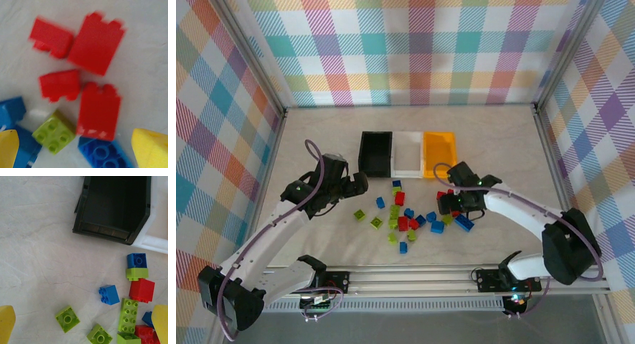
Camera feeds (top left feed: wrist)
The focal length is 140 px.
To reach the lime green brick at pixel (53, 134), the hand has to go left.
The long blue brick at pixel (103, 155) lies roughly 5.4 cm from the fingertips.
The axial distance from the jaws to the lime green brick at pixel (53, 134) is 2.9 cm.
